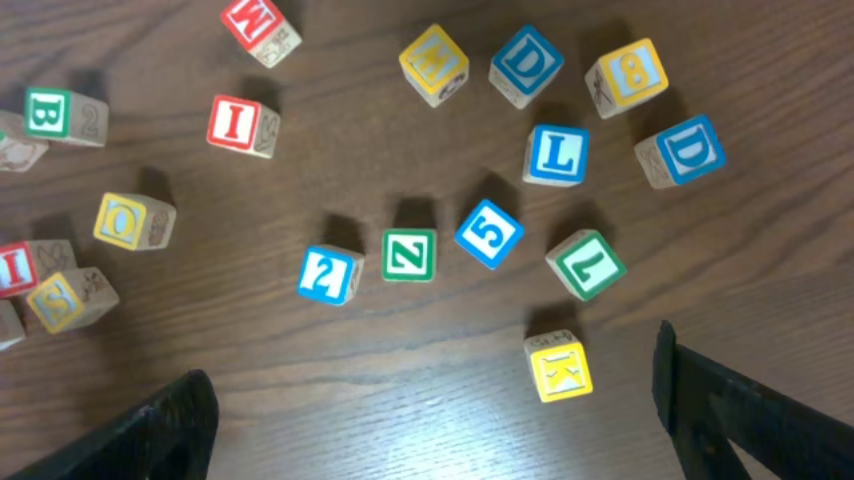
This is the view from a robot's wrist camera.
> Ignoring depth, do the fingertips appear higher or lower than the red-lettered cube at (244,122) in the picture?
lower
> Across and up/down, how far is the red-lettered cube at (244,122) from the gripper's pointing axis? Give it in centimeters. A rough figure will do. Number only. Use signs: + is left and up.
[11, 3]
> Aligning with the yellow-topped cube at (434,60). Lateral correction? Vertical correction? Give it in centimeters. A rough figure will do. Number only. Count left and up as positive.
[-1, 6]
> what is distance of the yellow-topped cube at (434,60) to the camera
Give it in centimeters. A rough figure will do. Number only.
25
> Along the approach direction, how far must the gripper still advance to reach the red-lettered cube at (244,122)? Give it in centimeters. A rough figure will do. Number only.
19
